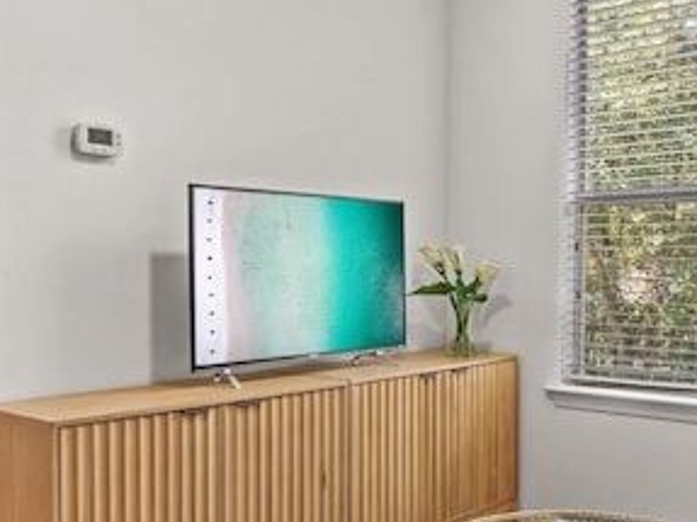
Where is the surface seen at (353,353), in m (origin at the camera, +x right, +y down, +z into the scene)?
(0.02, 0.35, 3.28)

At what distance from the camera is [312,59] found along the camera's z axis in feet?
11.2

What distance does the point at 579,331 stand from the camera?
3592 millimetres

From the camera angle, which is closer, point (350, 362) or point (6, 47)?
point (6, 47)

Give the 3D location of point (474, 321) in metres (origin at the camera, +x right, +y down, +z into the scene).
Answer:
(0.57, 0.27, 3.85)

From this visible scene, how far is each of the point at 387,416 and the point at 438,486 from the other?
43cm

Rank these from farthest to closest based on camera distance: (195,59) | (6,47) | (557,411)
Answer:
(557,411) → (195,59) → (6,47)

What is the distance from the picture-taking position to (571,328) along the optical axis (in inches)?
142

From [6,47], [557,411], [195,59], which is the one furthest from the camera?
[557,411]

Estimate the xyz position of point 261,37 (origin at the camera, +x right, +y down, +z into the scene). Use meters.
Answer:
(-0.31, -0.82, 3.24)

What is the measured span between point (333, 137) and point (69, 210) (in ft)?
3.84

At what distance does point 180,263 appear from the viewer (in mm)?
2999

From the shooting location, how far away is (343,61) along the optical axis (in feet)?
11.6

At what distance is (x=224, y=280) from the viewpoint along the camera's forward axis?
2.80 m

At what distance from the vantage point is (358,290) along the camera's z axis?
10.7ft

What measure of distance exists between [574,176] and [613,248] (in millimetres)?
353

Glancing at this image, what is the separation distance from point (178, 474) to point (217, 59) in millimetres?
1433

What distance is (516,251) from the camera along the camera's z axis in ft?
12.2

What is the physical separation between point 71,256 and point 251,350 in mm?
622

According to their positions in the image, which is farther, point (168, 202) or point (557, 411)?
point (557, 411)

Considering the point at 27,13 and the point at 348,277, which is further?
the point at 348,277

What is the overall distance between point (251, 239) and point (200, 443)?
698 millimetres

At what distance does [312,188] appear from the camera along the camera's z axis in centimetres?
341
